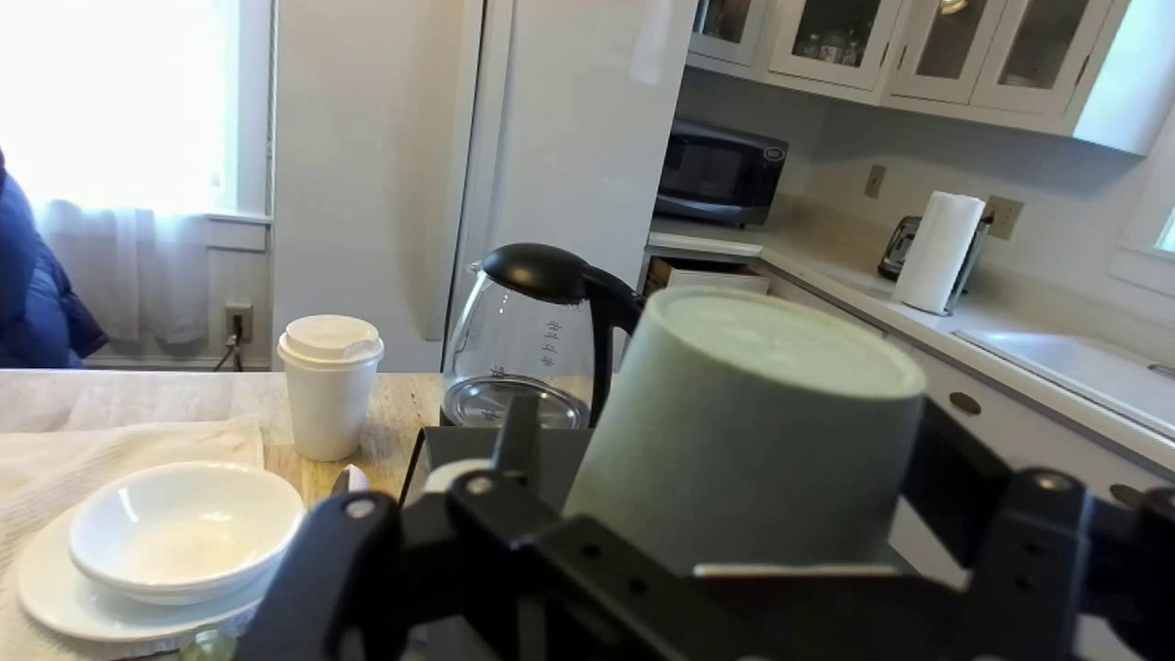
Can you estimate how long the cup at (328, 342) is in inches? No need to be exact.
Approximately 5 inches
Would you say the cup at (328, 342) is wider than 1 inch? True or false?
True
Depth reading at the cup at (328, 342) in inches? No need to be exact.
Approximately 24 inches
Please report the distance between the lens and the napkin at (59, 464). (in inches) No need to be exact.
Approximately 21 inches
